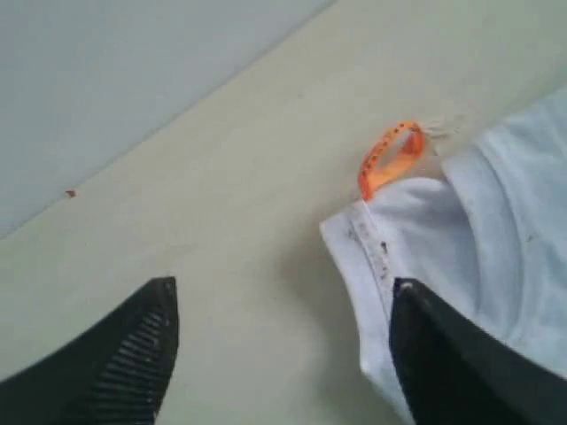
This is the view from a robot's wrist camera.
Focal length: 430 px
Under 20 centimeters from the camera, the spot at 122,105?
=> no
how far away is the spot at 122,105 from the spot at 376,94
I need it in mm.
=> about 171 millimeters
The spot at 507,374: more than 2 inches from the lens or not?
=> yes
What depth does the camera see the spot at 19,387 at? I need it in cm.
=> about 6.7 centimeters
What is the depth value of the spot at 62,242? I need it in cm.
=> about 33.1 centimeters
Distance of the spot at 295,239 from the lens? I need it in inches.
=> about 9.9 inches
